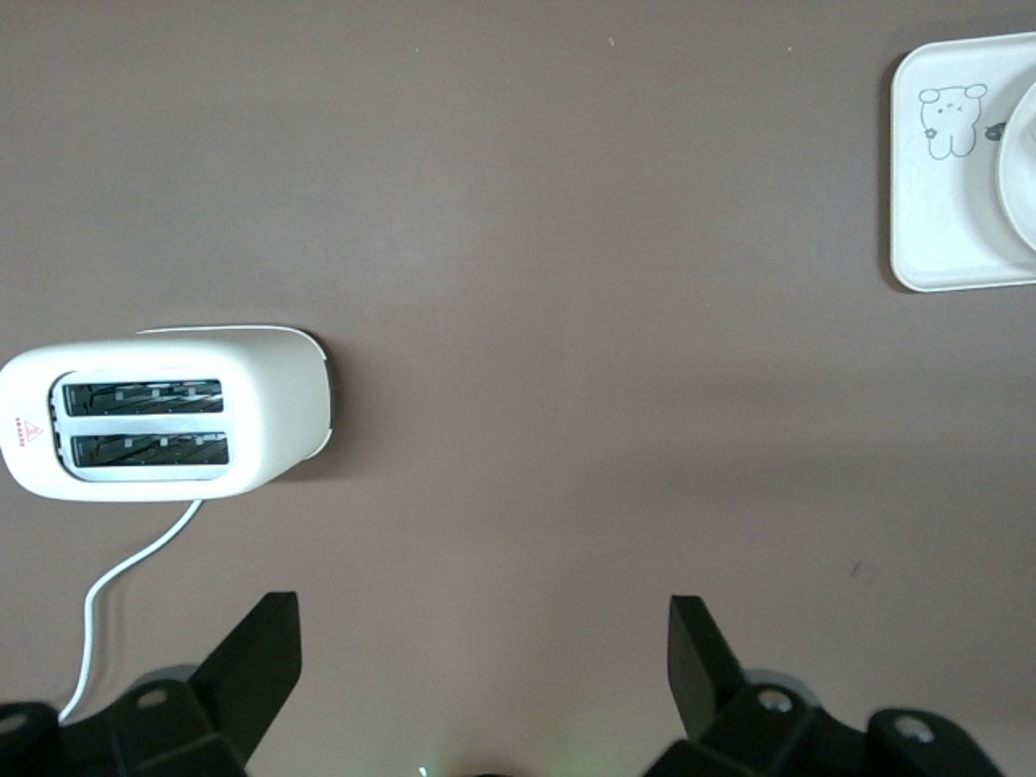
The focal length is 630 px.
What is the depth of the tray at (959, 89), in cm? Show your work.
True size ~ 22.0 cm
Opposite edges: (963, 41), (963, 287)
Apparent size = 287 - 41 = 246 px
Distance from the camera = focal length * true size / apparent size = 630 * 22.0 / 246 = 56.3 cm
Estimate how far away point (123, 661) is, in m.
0.68
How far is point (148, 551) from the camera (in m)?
0.66
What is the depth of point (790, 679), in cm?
66.1
